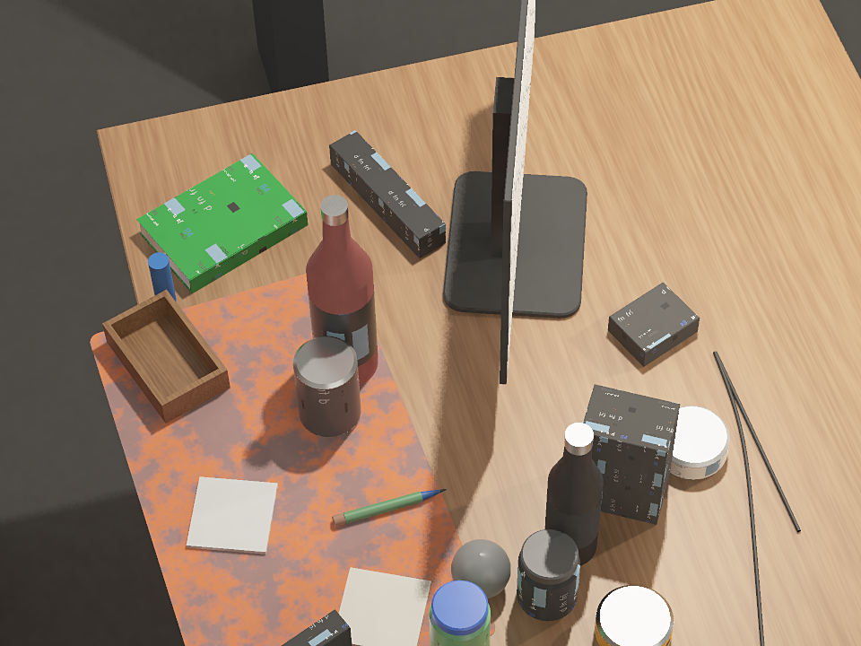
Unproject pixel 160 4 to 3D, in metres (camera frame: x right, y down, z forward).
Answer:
(-0.523, -0.619, 4.108)

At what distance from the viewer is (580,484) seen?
2261mm

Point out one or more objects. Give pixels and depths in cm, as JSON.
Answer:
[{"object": "tile", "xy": [384, 608], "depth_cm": 235.6}, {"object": "cylinder", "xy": [160, 274], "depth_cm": 254.9}]

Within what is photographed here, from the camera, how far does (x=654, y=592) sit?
2330mm

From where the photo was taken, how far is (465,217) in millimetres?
2671

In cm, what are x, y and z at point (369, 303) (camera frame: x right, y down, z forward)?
(-6.9, -2.2, 242.9)

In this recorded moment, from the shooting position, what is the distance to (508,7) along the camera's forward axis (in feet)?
13.416

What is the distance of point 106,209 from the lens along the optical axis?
3.813 meters

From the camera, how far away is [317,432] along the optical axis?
2.486 m

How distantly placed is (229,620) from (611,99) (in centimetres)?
89.5

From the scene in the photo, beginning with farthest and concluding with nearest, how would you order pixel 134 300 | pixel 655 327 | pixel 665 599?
1. pixel 134 300
2. pixel 655 327
3. pixel 665 599

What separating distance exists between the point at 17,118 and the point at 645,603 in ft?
6.645

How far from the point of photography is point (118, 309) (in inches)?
144.96

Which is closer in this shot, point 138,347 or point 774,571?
point 774,571

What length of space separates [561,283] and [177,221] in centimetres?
48.7

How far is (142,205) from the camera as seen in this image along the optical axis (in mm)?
2703

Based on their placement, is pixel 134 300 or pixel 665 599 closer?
pixel 665 599

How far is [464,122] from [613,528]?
0.636m
